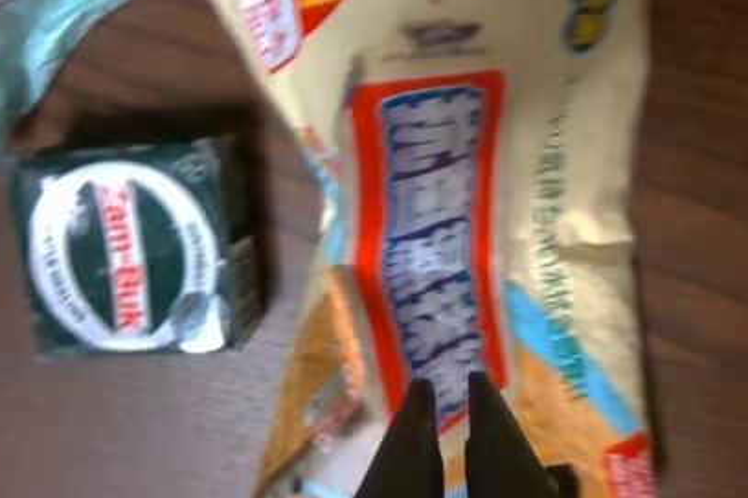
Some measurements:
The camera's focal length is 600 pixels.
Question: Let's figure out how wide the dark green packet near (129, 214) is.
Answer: I'd say 6.5 centimetres.

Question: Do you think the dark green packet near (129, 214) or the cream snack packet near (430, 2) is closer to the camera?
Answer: The cream snack packet, it seems.

